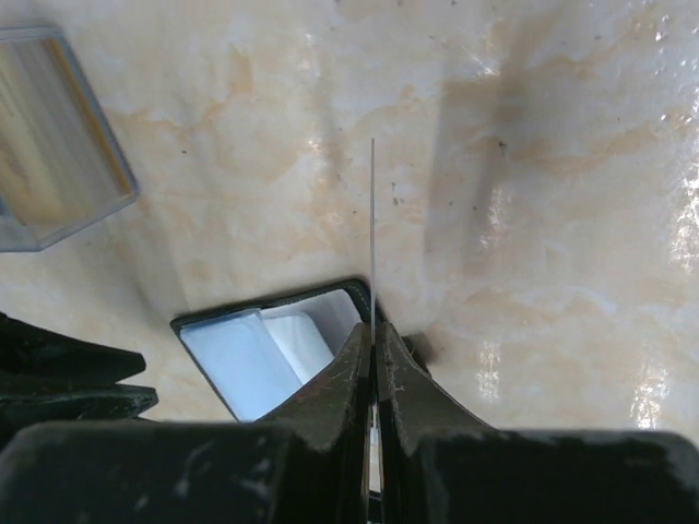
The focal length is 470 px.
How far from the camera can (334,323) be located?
0.261 metres

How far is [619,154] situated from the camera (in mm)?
159

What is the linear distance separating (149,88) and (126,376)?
0.181m

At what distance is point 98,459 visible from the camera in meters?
0.033

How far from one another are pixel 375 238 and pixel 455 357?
7.4 cm

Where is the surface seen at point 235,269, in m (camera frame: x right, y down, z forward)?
(-0.065, 0.004, 0.277)

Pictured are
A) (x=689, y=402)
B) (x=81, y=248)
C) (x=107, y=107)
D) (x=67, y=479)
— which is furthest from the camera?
(x=81, y=248)

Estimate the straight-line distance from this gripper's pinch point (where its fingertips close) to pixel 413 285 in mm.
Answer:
82

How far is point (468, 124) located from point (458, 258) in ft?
0.194

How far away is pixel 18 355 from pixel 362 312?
0.190 metres

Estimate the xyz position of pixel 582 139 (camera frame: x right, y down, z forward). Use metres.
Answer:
(0.083, -0.044, 0.162)

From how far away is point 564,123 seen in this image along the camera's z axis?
0.532 feet

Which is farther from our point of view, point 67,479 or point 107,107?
point 107,107

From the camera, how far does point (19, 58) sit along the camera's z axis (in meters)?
0.230

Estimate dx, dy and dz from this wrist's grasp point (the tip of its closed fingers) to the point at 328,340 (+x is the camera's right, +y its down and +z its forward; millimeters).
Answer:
(-20, 23, 120)

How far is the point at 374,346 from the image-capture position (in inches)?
4.71

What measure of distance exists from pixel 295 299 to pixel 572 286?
0.145 meters

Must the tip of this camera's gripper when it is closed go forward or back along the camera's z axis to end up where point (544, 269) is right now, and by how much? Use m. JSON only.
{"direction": "forward", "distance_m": 0.044}

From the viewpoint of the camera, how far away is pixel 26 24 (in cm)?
25.3

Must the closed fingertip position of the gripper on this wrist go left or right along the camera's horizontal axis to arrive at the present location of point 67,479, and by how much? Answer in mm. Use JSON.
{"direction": "left", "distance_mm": 27}

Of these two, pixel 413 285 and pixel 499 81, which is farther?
pixel 413 285

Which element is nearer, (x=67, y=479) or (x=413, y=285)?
(x=67, y=479)

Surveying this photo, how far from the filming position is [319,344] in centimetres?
27.0

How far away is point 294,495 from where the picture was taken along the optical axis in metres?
0.038

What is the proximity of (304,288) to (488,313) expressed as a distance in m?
0.100

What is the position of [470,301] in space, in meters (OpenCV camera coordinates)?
(0.057, 0.019, 0.217)

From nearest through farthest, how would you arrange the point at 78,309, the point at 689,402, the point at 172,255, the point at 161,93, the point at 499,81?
the point at 499,81, the point at 689,402, the point at 161,93, the point at 172,255, the point at 78,309
